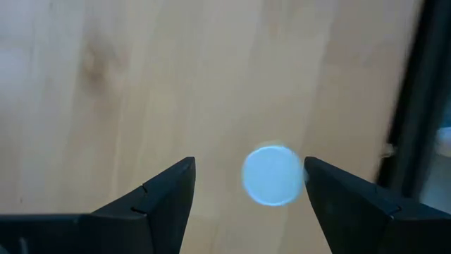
How far should the jaws open to grab the white cap at x=272, y=175 (m)? Round it. Leave out the unit.
0.03
Say the depth of the white cap at x=272, y=175. Answer in m. Round it. Leave out the unit.
0.10
